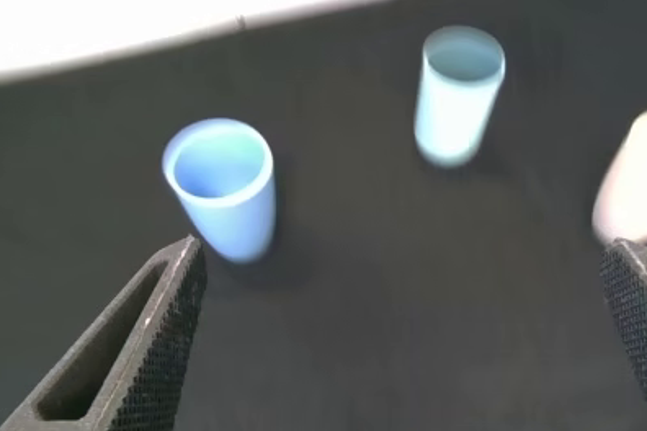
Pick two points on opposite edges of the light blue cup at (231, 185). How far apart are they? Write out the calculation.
Real span ~ 11.5 cm
Endpoints: (194, 124), (267, 246)
Span in pixels = sqrt((267 - 194)**2 + (246 - 124)**2) = 142 px
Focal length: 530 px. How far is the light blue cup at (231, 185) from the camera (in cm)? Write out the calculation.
Distance = focal length * real span / span in pixels = 530 * 11.5 / 142 = 42.9 cm
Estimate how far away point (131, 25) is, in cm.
59.1
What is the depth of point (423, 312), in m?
0.452
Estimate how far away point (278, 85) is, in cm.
56.3
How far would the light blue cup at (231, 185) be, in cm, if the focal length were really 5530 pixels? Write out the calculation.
Distance = focal length * real span / span in pixels = 5530 * 11.5 / 142 = 447.9 cm
